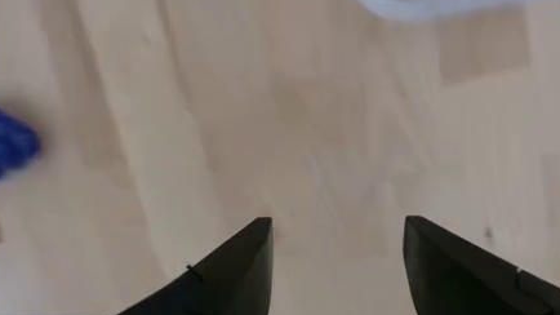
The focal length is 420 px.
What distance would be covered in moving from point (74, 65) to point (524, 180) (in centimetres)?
26.5

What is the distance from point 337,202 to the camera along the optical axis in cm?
24.3

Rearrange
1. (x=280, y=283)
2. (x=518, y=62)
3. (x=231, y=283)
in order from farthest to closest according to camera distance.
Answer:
(x=280, y=283) → (x=518, y=62) → (x=231, y=283)

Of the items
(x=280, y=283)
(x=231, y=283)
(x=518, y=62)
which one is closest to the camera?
(x=231, y=283)

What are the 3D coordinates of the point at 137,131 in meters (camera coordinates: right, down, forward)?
(-0.082, -0.015, 0.244)

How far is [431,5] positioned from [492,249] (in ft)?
0.50

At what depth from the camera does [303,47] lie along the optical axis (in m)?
0.23

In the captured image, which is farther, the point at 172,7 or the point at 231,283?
the point at 172,7

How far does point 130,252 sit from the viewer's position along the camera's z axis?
10.23 inches

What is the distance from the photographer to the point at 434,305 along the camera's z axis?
0.276 feet

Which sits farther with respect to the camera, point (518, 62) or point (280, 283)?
point (280, 283)

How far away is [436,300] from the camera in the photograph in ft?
0.27

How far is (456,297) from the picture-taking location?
0.07 metres

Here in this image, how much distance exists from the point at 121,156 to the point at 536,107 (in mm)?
237

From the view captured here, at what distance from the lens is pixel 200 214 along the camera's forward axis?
0.824 ft

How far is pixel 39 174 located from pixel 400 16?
223 millimetres

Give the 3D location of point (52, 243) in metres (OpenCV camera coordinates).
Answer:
(-0.142, 0.054, 0.263)

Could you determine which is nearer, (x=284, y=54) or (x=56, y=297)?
(x=284, y=54)

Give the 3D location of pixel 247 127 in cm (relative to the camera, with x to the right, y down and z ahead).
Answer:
(-1.8, -1.7, 23.9)

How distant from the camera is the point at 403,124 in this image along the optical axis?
0.23 meters

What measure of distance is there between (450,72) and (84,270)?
9.84 inches

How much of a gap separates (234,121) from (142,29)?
0.234 feet

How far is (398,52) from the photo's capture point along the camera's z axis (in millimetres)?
224
